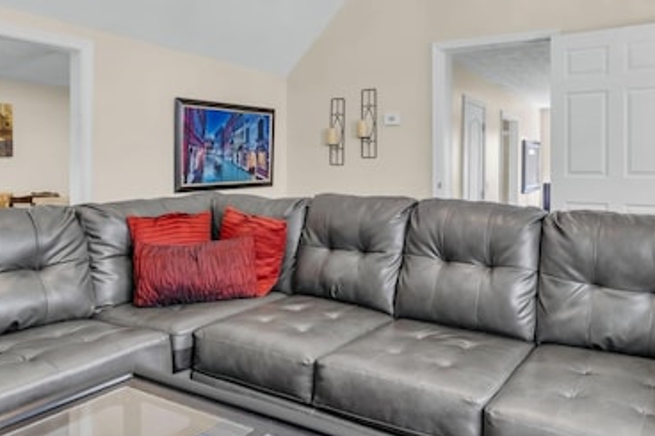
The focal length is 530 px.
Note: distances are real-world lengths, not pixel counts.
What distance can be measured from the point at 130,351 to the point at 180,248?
61 cm

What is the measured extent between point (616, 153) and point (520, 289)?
5.93ft

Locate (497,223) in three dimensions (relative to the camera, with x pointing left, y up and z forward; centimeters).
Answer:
(-71, -2, 209)

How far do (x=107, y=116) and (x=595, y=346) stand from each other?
348 cm

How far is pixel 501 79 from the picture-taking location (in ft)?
20.7

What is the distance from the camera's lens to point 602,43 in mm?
3203

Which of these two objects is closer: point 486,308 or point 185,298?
point 486,308

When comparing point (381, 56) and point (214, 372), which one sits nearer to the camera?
point (214, 372)

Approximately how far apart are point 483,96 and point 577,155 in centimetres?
303

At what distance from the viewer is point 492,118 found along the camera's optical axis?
656 cm

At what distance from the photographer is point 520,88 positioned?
22.9 feet

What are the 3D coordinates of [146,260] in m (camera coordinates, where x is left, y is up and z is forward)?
(0.79, -0.18, 2.57)

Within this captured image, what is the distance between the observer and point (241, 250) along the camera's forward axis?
8.64ft

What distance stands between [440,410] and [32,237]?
1841 mm

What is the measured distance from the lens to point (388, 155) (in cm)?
448

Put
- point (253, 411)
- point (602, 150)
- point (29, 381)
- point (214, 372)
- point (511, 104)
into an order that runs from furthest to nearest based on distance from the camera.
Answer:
point (511, 104)
point (602, 150)
point (214, 372)
point (29, 381)
point (253, 411)

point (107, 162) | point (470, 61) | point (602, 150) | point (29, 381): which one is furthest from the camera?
point (470, 61)

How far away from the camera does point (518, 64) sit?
542 centimetres

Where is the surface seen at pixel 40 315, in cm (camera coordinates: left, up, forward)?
(113, -38, 238)

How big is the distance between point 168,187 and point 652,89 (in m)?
3.60

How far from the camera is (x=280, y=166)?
515cm

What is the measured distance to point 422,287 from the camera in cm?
222

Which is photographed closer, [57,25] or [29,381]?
[29,381]
